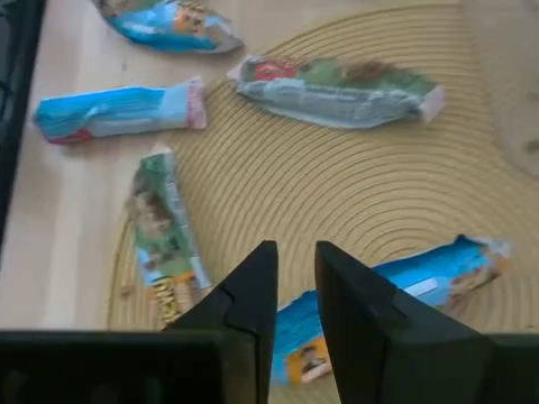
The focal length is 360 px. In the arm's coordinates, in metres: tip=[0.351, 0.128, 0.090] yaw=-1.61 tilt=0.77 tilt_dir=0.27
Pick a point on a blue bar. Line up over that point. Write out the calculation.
Blue bar: pixel (441, 271)
Where the gripper would land: (330, 294)
Gap right in the picture ≈ 0.051 m
Gap up in the picture ≈ 0.005 m
Picture right, in the arm's axes = (cos(yaw), sin(yaw)) = (cos(-1.61), sin(-1.61)) = (-0.039, -0.999)
Picture up, in the arm's axes = (-sin(yaw), cos(yaw)) = (0.999, -0.039)
Move = gap right × picture right + gap up × picture up = 0.051 × (-0.039, -0.999) + 0.005 × (0.999, -0.039) = (0.003, -0.051) m
Target = tip + move = (0.351, 0.128) + (0.003, -0.051) = (0.354, 0.077) m
Distance to move = √(0.003² + (-0.051)²) = 0.051 m
Lined up already (within 0.02 m)? 0.051 ≥ 0.02, so no
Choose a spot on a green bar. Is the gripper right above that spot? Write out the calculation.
Green bar: pixel (163, 229)
Where the gripper would land: (330, 294)
Gap right in the picture ≈ -0.088 m
Gap up in the picture ≈ 0.035 m
Picture right, in the arm's axes = (cos(yaw), sin(yaw)) = (cos(-1.61), sin(-1.61)) = (-0.039, -0.999)
Picture up, in the arm's axes = (-sin(yaw), cos(yaw)) = (0.999, -0.039)
Move = gap right × picture right + gap up × picture up = -0.088 × (-0.039, -0.999) + 0.035 × (0.999, -0.039) = (0.038, 0.087) m
Target = tip + move = (0.351, 0.128) + (0.038, 0.087) = (0.389, 0.215) m
Distance to move = √(0.038² + 0.087²) = 0.095 m
Lined up (within 0.02 m)? 0.095 ≥ 0.02, so no
